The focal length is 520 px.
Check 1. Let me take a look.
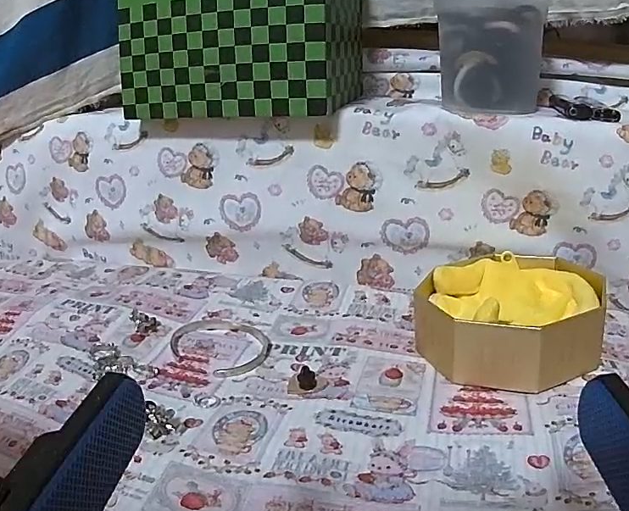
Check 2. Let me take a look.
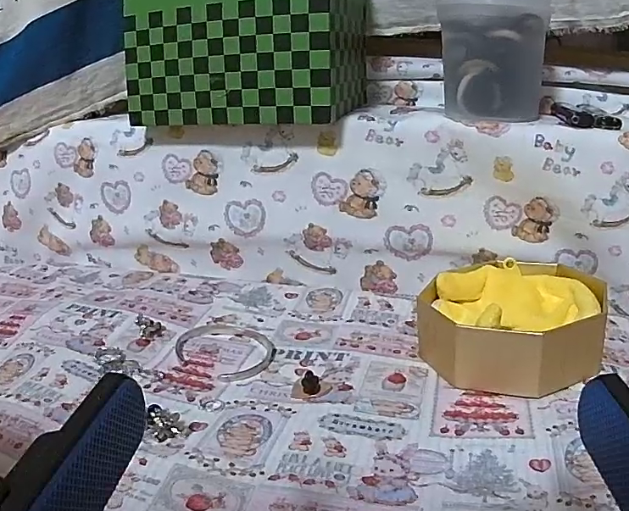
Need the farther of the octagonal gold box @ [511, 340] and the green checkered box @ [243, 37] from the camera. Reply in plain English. The green checkered box lies farther out.
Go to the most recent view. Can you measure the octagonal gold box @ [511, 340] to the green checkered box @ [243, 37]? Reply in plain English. I get 27.3 cm.
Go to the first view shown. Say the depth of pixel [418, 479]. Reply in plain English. Its depth is about 21.9 cm.
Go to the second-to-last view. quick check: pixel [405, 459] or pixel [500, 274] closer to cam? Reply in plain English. The nearer one is pixel [405, 459].
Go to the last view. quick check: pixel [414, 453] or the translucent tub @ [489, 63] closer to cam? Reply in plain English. Pixel [414, 453], it seems.
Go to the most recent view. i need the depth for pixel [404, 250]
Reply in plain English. Approximately 39.8 cm.
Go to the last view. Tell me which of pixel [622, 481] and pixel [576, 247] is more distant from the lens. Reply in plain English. Pixel [576, 247] is the more distant one.
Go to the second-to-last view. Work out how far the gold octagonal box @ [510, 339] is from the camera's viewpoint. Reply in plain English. About 26.4 cm.
